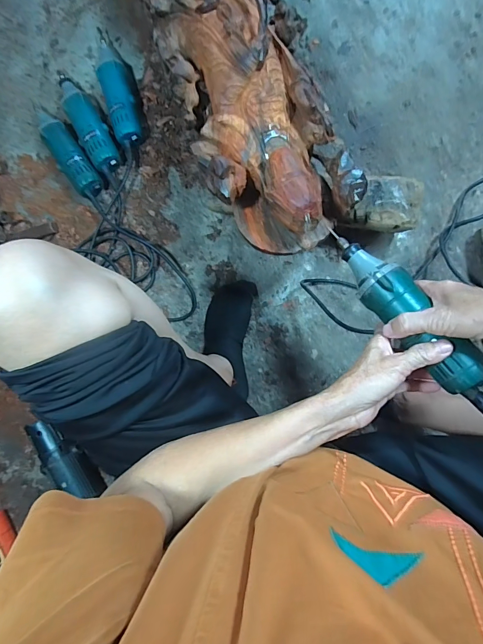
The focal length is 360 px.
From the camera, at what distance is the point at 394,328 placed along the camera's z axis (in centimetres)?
37.9

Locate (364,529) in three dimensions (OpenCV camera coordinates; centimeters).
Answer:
(10.4, 17.6, 30.9)

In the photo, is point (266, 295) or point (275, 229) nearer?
point (275, 229)

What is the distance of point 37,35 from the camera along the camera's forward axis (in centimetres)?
75.3

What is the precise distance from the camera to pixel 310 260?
26.30 inches

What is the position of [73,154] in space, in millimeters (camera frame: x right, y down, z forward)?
(-314, -311, 678)

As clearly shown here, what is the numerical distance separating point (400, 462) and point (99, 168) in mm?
686

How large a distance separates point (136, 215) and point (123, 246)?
0.07 metres

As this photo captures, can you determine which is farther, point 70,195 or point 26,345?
point 70,195

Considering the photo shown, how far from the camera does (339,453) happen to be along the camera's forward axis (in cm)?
39.3

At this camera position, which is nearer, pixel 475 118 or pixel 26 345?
pixel 26 345

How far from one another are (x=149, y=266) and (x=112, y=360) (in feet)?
1.34

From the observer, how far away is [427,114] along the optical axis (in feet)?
2.10

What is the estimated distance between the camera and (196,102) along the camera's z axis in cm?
51.0

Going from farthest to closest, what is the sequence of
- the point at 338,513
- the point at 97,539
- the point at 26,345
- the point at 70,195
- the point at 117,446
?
the point at 70,195
the point at 117,446
the point at 338,513
the point at 26,345
the point at 97,539

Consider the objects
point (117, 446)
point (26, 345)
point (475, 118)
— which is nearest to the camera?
point (26, 345)

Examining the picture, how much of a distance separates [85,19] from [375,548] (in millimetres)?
995

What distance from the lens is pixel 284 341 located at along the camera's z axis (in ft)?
2.20

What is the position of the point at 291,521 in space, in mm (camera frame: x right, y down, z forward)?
(37, 148, 271)

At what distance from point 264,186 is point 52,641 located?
452 millimetres

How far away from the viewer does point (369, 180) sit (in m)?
0.55

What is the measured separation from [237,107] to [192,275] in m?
0.30

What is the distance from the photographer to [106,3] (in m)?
0.73
